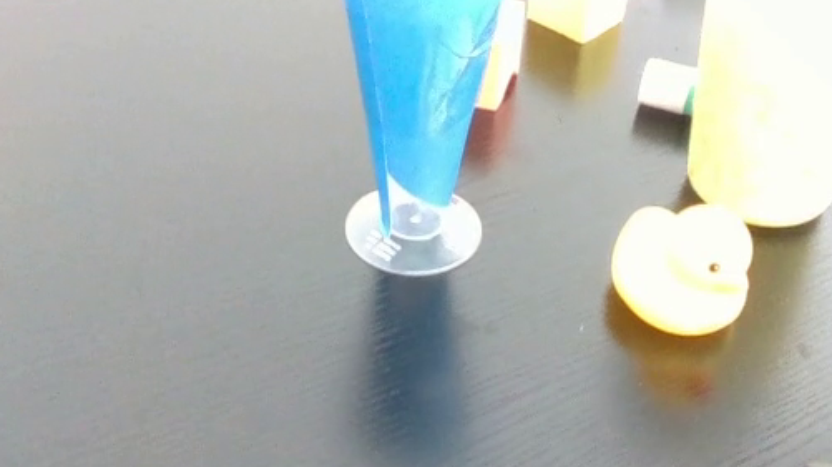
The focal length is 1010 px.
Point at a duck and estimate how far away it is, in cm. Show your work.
Position in the image: (678, 263)
Edge pixels: (611, 270), (748, 270)
Apparent size = 748 - 611 = 137 px
Physical size: about 4.9 cm
Depth = focal length * physical size / apparent size = 1010 * 4.9 / 137 = 36.1 cm
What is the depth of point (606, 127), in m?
0.47
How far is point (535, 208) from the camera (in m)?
0.42
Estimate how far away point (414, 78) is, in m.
0.33
